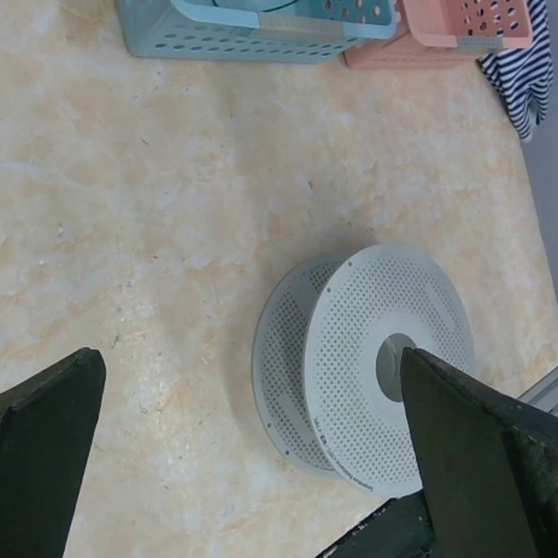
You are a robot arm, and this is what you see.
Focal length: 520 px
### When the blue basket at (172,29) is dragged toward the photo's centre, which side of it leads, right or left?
right

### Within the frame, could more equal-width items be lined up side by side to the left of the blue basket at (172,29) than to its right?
no

